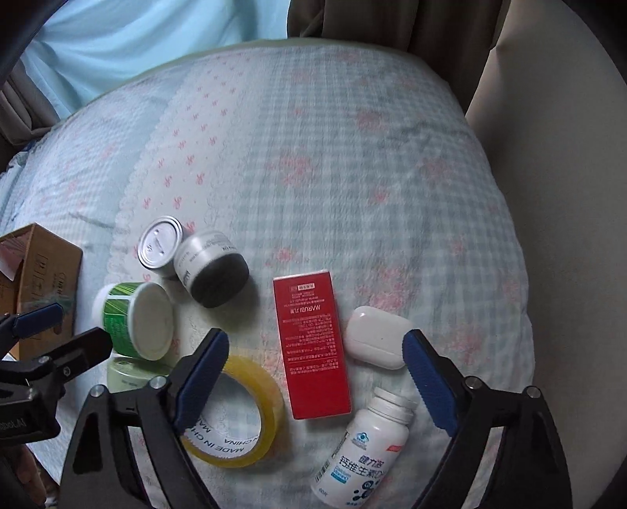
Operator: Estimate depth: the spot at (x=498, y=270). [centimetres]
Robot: Approximately 19cm.
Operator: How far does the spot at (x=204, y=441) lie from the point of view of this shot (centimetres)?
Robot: Approximately 14cm.
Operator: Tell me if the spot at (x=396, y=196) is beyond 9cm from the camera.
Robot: yep
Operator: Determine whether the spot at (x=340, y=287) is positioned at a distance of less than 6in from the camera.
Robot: nope
